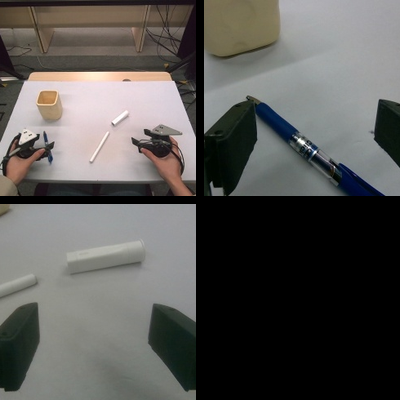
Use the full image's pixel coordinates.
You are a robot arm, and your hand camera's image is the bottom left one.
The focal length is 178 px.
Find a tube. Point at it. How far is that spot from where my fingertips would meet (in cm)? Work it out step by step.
Where the fingertips would meet: at (92, 312), depth ≈ 11.2 cm
Tube: at (105, 256), depth ≈ 20.2 cm
Ahead = object depth - fingertip depth = 20.2 - 11.2 = 9.0 cm
Right of the fingertips ≈ 2.3 cm
Down from the fingertips ≈ -5.8 cm
Distance = √(ahead² + right² + down²) = √(9.0² + 2.3² + (-5.8)²) = 11.0 cm
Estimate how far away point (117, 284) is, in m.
0.196
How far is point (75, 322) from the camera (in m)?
0.168
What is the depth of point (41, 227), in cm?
30.6
